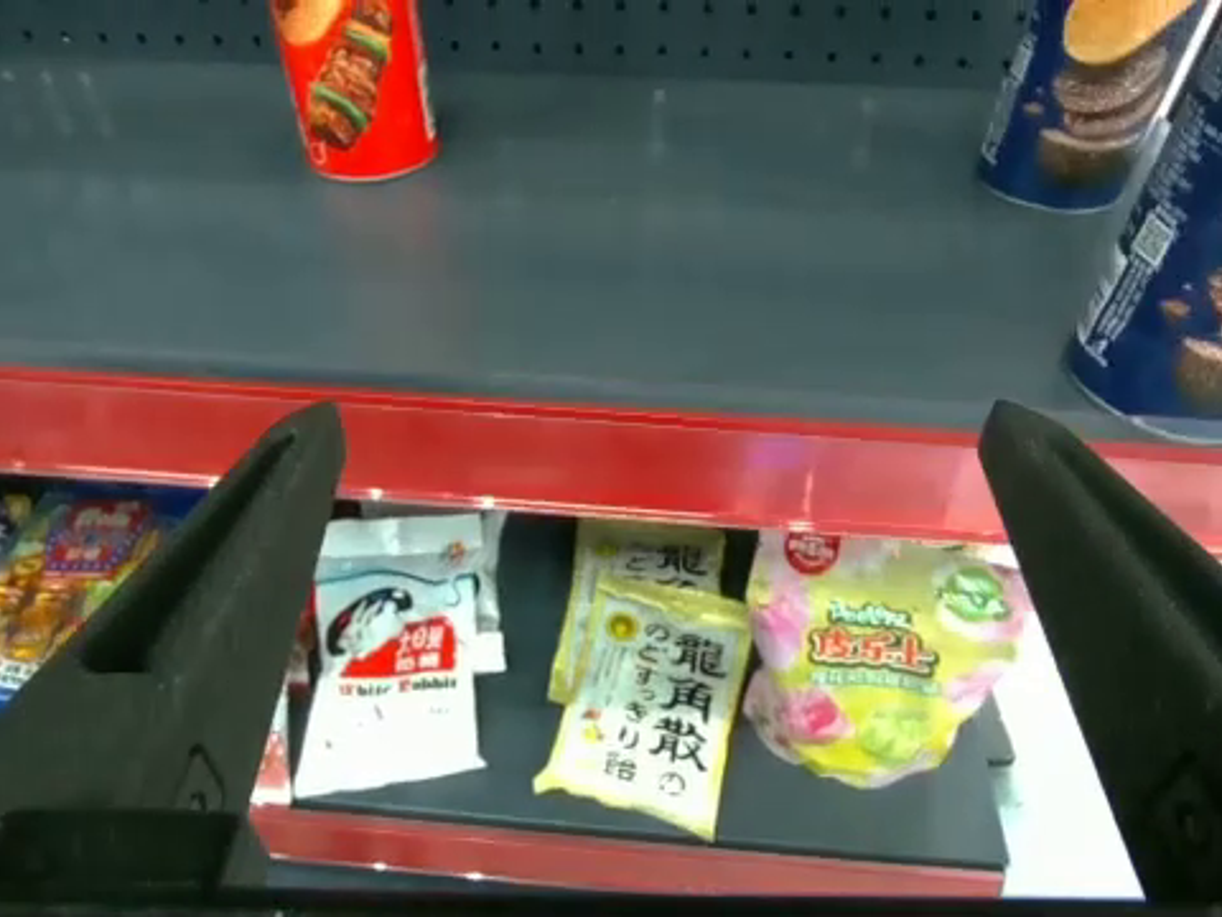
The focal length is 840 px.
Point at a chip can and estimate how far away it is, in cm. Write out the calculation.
Location: (1101, 49)
Endpoints: (1012, 61), (1154, 118)
Size in the image = √((1154 - 1012)² + (118 - 61)²) = 153 px
Physical size ≈ 6.3 cm
Distance from the camera = focal length · physical size / size in the image = 840 · 6.3 / 153 = 34.6 cm
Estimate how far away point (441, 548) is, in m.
0.706
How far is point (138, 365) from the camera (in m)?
0.300
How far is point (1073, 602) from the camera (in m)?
0.102
